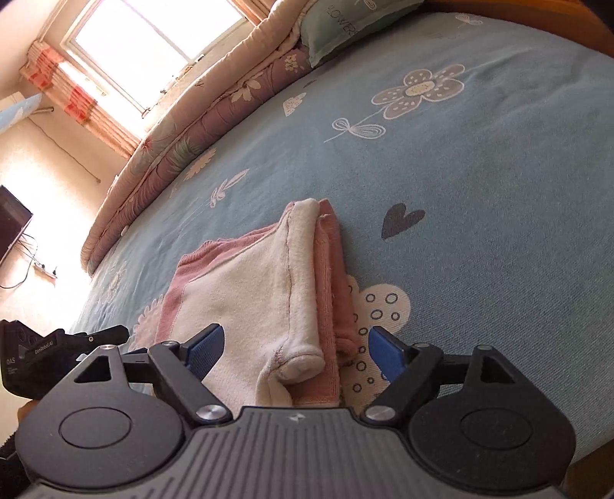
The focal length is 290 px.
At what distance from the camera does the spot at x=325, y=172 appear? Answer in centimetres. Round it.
around 35 centimetres
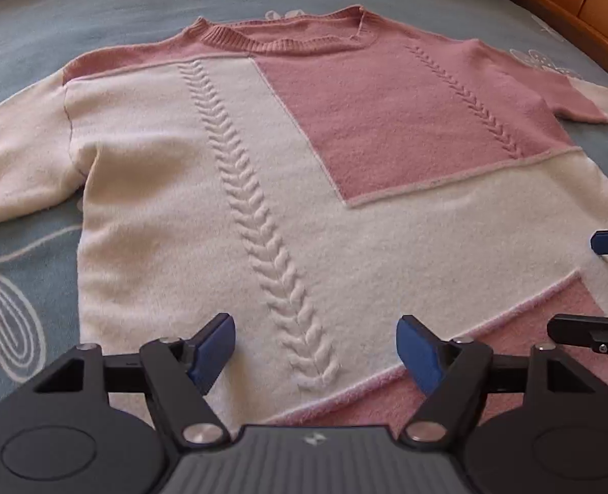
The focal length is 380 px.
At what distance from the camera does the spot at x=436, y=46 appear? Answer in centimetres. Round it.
around 39 centimetres
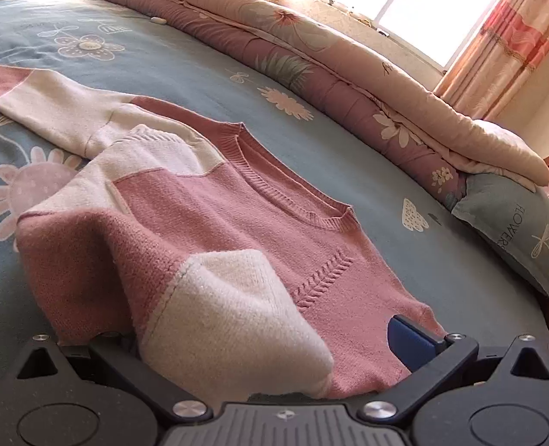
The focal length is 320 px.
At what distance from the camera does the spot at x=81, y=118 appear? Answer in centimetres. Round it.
around 32 centimetres
